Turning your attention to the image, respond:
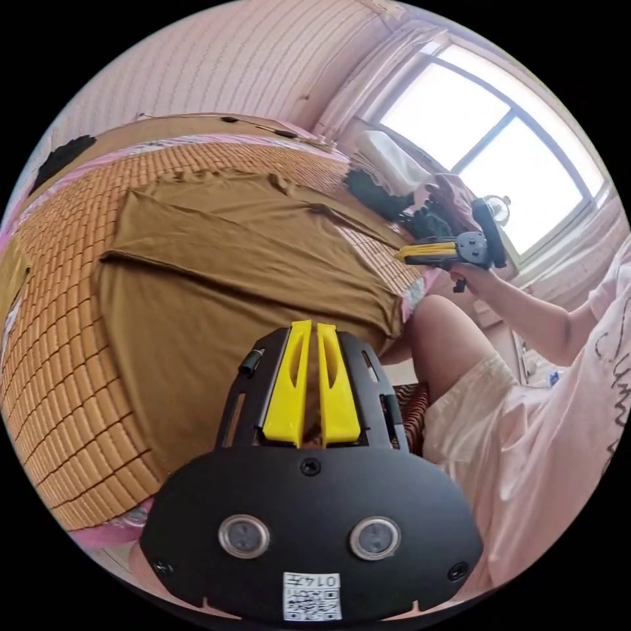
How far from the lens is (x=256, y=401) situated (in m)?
0.07

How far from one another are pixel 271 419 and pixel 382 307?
330 millimetres

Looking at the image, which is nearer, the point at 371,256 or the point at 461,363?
the point at 461,363

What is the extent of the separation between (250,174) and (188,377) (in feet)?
1.72

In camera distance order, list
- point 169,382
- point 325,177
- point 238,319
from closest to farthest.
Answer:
point 169,382 < point 238,319 < point 325,177

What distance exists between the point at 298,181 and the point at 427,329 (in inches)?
22.99

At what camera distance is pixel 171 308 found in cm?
18.3

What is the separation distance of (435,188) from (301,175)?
582 mm

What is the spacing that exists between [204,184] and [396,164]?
2.188 ft

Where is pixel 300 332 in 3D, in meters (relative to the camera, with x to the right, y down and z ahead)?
(-0.011, 0.006, 0.111)

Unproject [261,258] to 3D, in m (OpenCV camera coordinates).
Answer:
(-0.090, -0.101, 0.276)

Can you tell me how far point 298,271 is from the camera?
0.30 metres

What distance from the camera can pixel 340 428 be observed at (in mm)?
62

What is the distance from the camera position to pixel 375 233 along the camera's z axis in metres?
0.53

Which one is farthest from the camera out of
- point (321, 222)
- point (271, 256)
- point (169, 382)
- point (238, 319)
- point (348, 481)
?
point (321, 222)

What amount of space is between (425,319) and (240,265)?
0.44 metres

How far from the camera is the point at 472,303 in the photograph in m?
1.36

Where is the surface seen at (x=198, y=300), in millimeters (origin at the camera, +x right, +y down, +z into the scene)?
(-151, -28, 204)

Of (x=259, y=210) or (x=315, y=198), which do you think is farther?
(x=315, y=198)

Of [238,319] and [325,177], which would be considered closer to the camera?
[238,319]

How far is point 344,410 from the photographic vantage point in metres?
0.07

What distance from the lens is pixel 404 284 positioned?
18.24 inches

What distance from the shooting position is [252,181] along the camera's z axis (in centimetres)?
38.1
